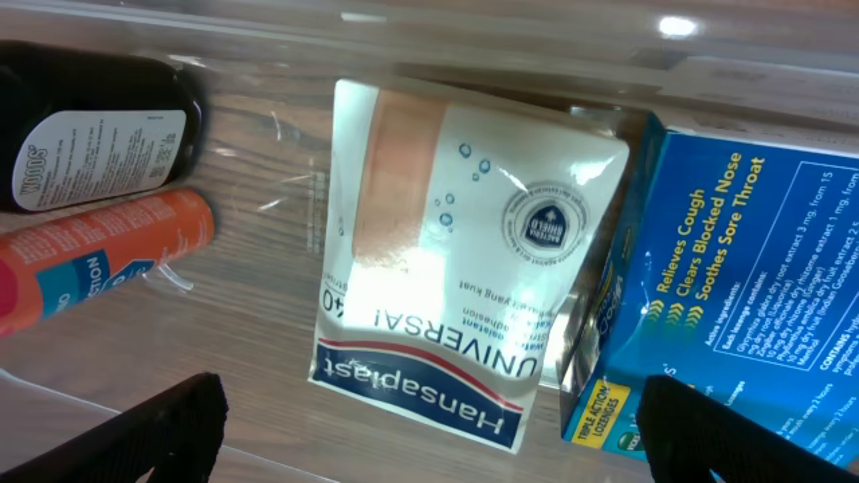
If the gripper stays perfectly still, does the orange tube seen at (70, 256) have to move to the right to line up with it?
Answer: Yep.
Answer right or left: which side of the gripper is the blue box seen at (726, 309) on in the image?
Answer: Right.
Hey, if I nudge the gripper 2cm forward, are the fingertips going to end up past the orange tube?
Answer: Nope.
